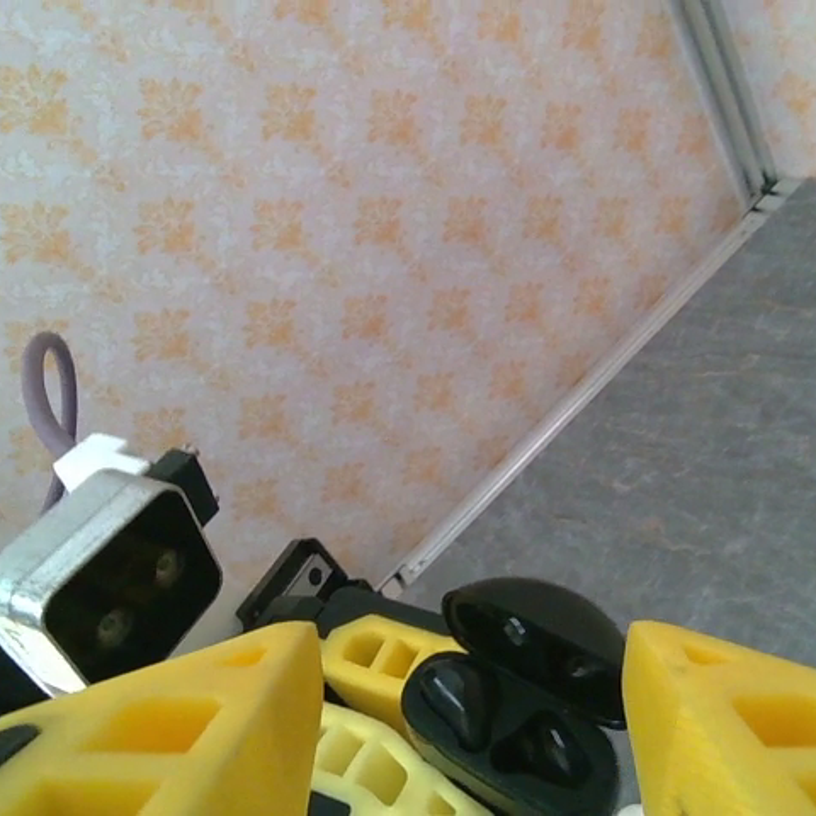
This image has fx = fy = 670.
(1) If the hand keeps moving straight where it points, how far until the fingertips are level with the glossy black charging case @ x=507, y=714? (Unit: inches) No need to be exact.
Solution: 1
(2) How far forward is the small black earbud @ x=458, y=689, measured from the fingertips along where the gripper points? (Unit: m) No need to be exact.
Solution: 0.03
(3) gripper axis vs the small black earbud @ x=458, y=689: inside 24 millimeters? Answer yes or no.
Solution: no
